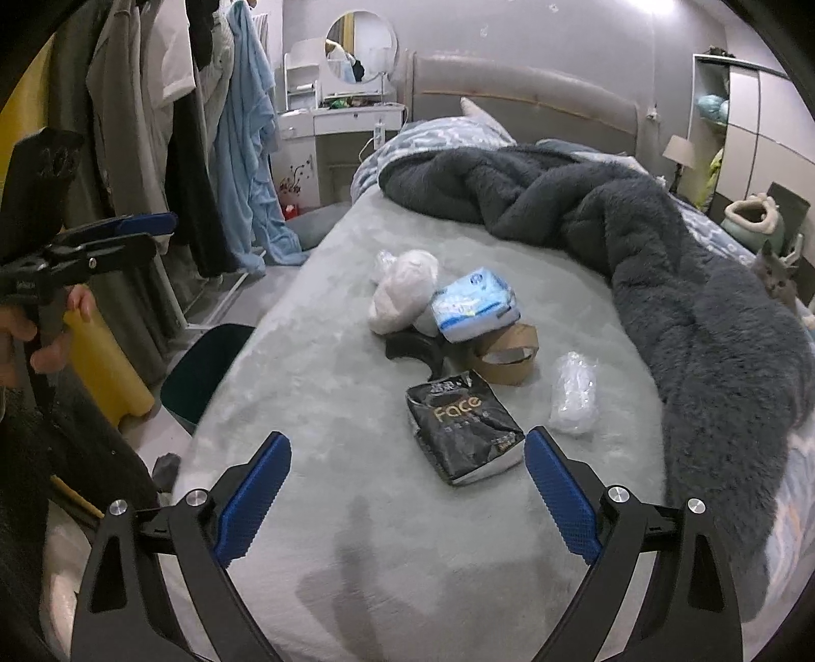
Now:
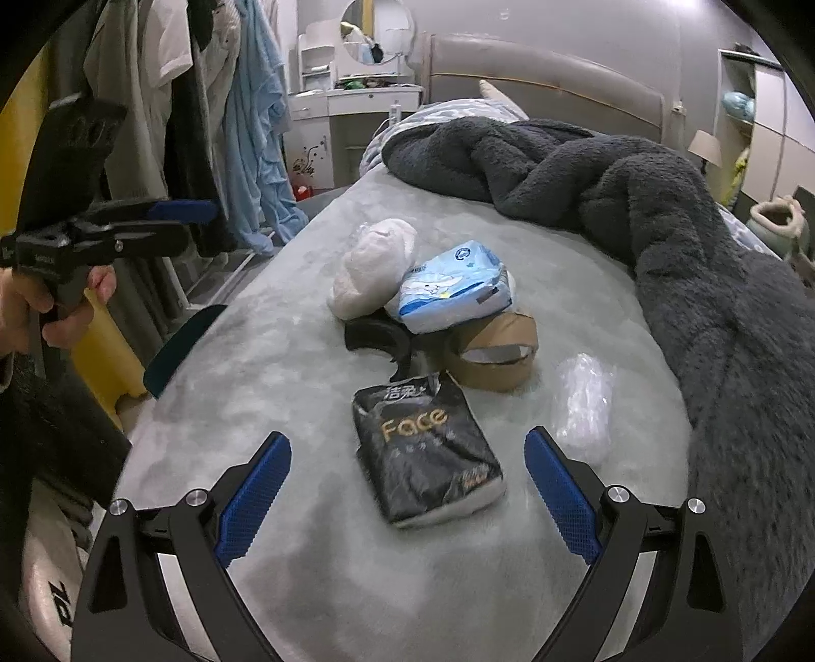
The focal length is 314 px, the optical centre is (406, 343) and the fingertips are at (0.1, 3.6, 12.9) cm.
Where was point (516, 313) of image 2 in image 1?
[523, 324]
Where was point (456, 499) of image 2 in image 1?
[496, 457]
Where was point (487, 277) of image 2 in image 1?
[501, 298]
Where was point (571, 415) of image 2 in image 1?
[567, 395]
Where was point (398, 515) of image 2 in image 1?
[457, 472]
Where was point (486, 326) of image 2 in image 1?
[502, 334]
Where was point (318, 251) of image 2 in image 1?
[341, 275]
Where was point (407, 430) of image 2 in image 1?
[453, 413]
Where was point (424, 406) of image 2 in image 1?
[462, 395]
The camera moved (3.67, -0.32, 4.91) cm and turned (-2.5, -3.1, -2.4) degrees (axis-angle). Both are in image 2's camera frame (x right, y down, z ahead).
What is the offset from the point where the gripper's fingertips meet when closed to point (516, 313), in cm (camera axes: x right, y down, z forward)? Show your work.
Match in image 1: (523, 324)
Lens distortion: too large to triangulate
Depth by eye ≈ 14.9 cm
Right of the camera ≈ 5.5 cm
Down from the camera ≈ -1.5 cm
From the fingertips = (right, down, depth) - fingertips = (5.5, -1.5, 14.9) - (0.1, 3.6, 12.9) = (5.4, -5.1, 2.0) cm
Between the fingers? no
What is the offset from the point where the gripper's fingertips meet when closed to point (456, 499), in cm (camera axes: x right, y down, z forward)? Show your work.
Match in image 1: (496, 457)
Lens distortion: too large to triangulate
Depth by eye ≈ 11.2 cm
Right of the camera ≈ 1.9 cm
Down from the camera ≈ 6.2 cm
From the fingertips = (right, down, depth) - fingertips = (1.9, 6.2, 11.2) - (0.1, 3.6, 12.9) = (1.8, 2.6, -1.7) cm
Between the fingers? no
